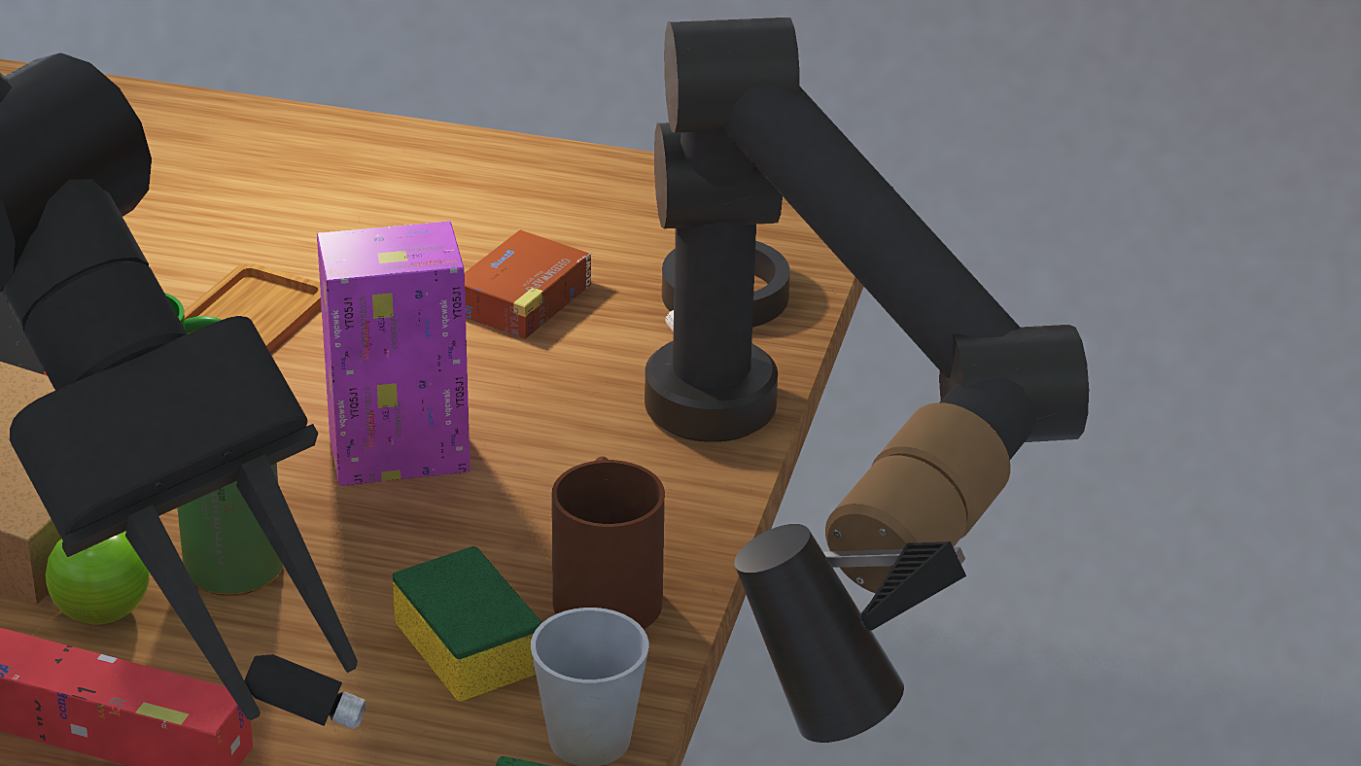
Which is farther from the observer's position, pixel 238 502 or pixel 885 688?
pixel 238 502

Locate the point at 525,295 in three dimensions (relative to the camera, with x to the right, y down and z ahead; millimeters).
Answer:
(-116, -66, 2067)

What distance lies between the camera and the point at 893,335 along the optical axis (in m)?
3.80

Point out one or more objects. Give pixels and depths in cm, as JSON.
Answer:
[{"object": "box", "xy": [395, 352], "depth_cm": 186.1}]

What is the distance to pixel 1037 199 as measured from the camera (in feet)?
13.51

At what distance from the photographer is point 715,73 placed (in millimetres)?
1763

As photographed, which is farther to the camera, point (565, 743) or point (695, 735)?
point (695, 735)

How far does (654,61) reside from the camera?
175.70 inches

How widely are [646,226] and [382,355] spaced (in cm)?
40.6

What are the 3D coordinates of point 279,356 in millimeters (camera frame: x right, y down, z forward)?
(-297, -20, 2046)

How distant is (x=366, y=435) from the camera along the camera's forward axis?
1.89m

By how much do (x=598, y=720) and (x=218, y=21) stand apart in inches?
121.66

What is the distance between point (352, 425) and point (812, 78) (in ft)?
8.62

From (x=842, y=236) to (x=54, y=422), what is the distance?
66.9 cm

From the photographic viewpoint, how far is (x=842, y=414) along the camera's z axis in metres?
3.64

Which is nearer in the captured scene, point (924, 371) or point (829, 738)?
point (829, 738)

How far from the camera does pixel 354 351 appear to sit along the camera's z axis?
185.3cm

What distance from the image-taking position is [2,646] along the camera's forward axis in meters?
1.69
